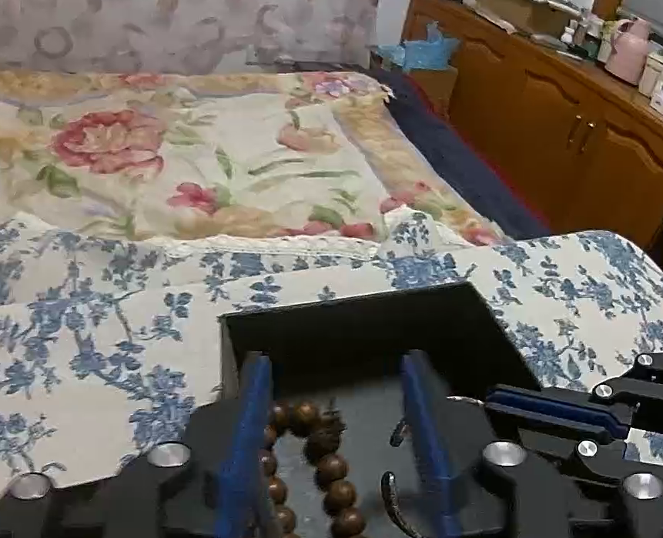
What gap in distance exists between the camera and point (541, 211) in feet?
5.095

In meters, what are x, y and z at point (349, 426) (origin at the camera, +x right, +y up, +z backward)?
(0.009, -0.079, -0.229)

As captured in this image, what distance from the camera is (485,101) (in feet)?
5.547

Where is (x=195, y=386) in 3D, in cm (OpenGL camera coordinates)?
(-6.9, -6.0, -23.0)

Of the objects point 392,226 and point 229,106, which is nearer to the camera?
point 392,226

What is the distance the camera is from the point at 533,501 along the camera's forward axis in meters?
0.064

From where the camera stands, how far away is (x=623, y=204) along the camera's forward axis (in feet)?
4.064

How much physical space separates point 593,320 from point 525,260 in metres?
0.074

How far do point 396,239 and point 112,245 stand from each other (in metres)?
0.404

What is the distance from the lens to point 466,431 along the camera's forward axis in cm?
8.6

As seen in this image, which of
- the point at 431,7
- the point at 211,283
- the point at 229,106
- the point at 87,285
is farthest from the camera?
the point at 431,7

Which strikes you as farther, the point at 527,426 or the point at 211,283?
the point at 211,283

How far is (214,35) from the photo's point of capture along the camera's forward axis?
1.784 metres

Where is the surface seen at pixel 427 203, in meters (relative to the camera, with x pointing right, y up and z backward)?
(0.189, 0.127, -0.911)

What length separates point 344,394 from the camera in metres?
0.241

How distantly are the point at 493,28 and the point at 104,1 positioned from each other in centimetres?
152.9

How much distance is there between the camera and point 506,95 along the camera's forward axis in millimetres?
1592

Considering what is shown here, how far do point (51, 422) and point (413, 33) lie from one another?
225.2cm

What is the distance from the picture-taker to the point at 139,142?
3.032 feet

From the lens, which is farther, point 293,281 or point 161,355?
point 293,281

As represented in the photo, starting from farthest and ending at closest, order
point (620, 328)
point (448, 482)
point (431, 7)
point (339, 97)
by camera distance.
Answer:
point (431, 7) > point (339, 97) > point (620, 328) > point (448, 482)

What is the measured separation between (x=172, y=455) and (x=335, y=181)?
0.874 m

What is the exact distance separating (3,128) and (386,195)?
0.864 metres
